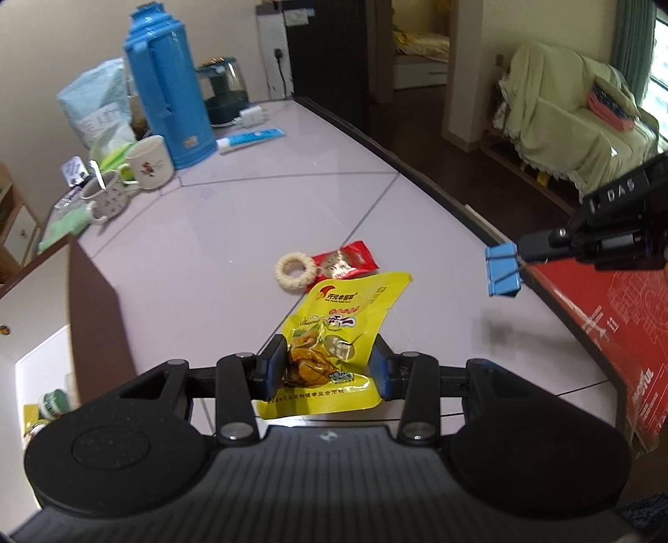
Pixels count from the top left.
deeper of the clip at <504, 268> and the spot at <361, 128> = The spot at <361, 128>.
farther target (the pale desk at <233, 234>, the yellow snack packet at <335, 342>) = The pale desk.
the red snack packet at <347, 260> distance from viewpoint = 35 cm.
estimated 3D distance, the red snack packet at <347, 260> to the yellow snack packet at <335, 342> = 22 cm.
